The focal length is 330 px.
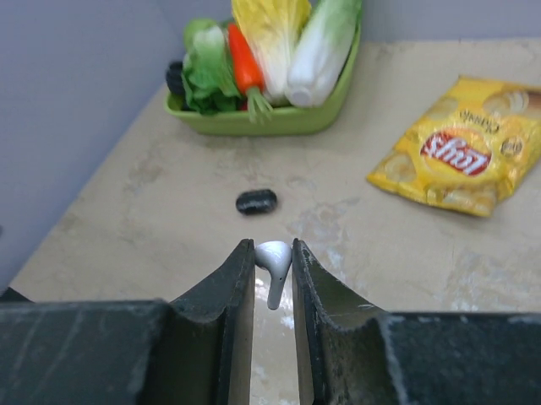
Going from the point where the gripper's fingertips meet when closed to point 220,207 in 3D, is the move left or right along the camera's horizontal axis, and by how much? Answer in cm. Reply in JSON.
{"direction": "left", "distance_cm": 9.4}

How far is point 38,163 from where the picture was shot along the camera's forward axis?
64.9 centimetres

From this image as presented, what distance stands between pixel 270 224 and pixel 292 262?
0.396 metres

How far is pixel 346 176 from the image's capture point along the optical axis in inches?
19.99

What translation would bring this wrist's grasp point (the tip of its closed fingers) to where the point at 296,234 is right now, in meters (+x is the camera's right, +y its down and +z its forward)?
(0.029, 0.021, 0.334)

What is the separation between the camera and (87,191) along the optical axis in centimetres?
69.7

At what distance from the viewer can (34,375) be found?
3.0cm

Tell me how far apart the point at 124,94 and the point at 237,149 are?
1.199ft

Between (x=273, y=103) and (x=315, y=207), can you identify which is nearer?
(x=315, y=207)

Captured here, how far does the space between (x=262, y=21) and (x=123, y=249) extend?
1.444 feet

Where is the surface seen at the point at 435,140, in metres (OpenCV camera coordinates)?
(0.224, -0.095, 0.466)

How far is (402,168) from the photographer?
0.460 metres

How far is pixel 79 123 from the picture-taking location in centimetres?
70.2

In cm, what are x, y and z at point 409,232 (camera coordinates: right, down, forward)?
(17.2, 3.2, 43.2)

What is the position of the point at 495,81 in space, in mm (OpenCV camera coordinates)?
(315, -182, 473)

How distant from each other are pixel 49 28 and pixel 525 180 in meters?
0.835

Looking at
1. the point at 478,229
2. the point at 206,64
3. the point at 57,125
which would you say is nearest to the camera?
the point at 478,229

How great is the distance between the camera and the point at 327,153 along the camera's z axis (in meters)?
0.543

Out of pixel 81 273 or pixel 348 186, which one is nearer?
pixel 348 186

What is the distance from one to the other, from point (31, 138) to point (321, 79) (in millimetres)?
563

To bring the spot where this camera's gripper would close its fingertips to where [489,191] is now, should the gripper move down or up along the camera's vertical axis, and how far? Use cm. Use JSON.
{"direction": "up", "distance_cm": 3.8}

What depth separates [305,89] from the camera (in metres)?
0.454

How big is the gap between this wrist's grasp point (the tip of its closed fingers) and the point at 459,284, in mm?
321

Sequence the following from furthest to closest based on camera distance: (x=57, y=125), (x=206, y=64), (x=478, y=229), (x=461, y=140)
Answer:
(x=57, y=125)
(x=206, y=64)
(x=461, y=140)
(x=478, y=229)

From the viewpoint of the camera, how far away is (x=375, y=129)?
53.7 cm

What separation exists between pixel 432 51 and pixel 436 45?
0.058ft

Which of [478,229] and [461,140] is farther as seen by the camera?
[461,140]
